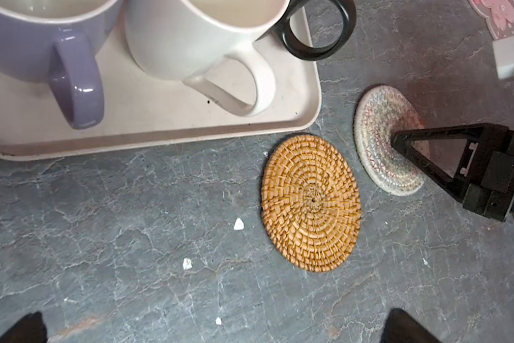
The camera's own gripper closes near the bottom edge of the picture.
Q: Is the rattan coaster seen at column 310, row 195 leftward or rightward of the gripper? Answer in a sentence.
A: From the hand's current position, the rattan coaster seen at column 310, row 195 is to the right.
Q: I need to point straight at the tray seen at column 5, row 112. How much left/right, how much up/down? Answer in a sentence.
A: The lateral and vertical move bringing the gripper in line with the tray seen at column 5, row 112 is 0.122 m left and 0.007 m up.
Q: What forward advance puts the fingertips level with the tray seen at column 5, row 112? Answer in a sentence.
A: Projected onto the approach axis, the distance from the fingertips to the tray seen at column 5, row 112 comes to 0.129 m.
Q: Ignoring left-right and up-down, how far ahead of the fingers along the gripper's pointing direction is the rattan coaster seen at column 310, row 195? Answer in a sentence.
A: The fingertips would come level with the rattan coaster seen at column 310, row 195 after a forward move of 0.177 m.
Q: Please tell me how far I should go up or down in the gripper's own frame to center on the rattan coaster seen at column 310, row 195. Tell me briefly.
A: Move the gripper 0.086 m down.
